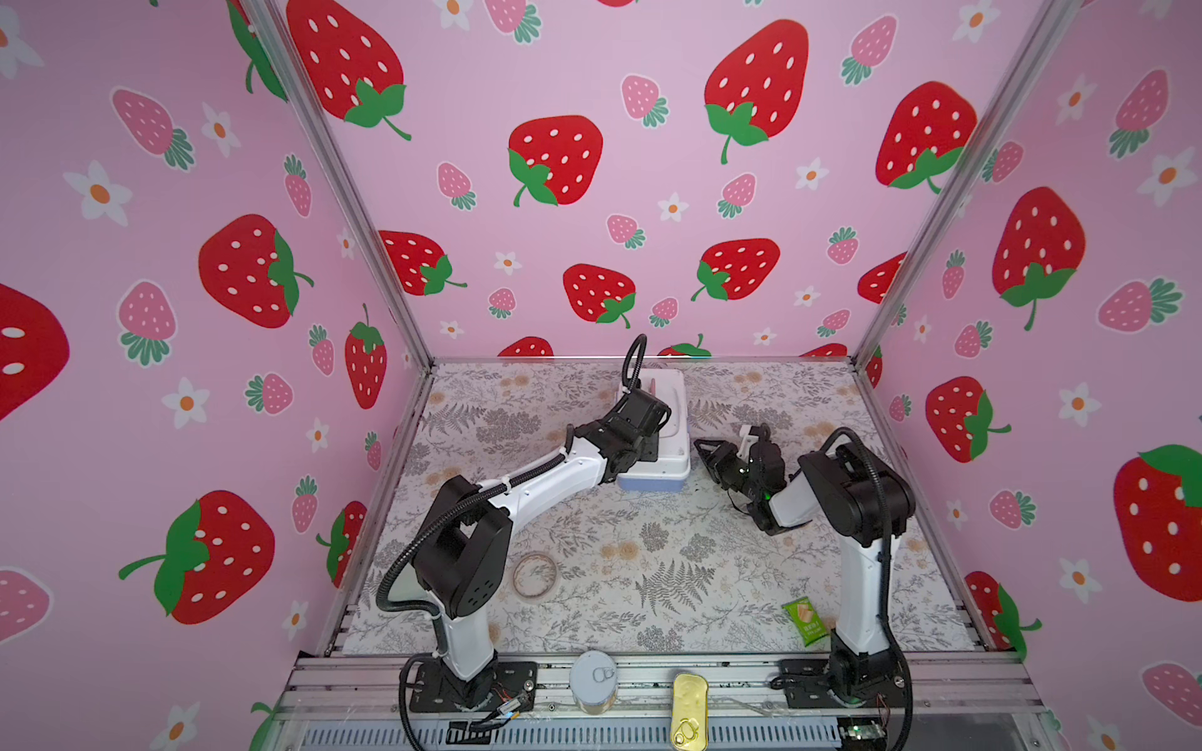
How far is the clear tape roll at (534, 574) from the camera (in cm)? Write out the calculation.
Edges: (534, 551), (534, 597)
Real size ≈ 8.3 cm
Size in the image = 597 - 551 = 46 px
Focal length ≈ 460 px
Distance from the camera = focal length × real size / size in the image = 460 × 8.3 / 46 = 83.0 cm
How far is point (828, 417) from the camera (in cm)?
112.2
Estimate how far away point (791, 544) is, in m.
0.913
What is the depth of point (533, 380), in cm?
120.2
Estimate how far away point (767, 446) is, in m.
0.858
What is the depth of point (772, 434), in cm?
108.9
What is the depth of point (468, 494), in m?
0.515
